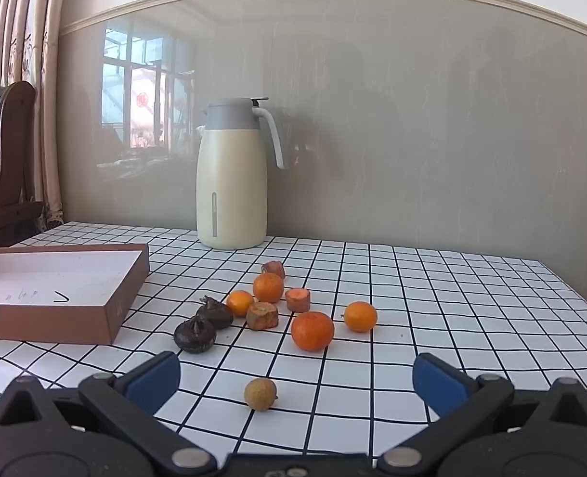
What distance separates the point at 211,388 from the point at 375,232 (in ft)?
1.712

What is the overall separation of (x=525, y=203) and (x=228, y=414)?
702mm

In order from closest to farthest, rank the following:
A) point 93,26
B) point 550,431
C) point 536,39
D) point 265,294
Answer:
point 550,431 < point 265,294 < point 536,39 < point 93,26

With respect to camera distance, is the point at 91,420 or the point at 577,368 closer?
the point at 91,420

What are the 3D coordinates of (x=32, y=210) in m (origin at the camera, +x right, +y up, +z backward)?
(-0.680, 0.090, -0.757)

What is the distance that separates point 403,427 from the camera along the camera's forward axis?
0.243m

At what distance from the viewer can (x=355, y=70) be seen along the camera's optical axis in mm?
656

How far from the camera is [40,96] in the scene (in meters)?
0.743

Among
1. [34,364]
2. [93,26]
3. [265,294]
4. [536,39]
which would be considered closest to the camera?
[34,364]

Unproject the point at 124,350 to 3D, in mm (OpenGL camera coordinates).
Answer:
(-175, -112, -331)

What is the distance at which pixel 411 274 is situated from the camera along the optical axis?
562 mm

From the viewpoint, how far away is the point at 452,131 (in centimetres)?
64.7

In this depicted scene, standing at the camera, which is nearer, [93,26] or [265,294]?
[265,294]

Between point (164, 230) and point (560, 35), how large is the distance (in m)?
0.998

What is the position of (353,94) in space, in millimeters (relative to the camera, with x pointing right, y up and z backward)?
(117, 288, -668)

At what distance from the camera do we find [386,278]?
1.776ft

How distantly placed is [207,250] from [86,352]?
1.141ft

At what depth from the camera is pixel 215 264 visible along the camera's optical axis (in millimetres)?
582

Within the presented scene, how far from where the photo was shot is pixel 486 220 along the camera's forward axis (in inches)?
26.52

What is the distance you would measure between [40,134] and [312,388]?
951 millimetres

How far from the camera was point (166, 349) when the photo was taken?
33.9cm

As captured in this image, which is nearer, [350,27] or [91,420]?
[91,420]

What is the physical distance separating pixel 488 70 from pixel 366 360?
24.62 inches
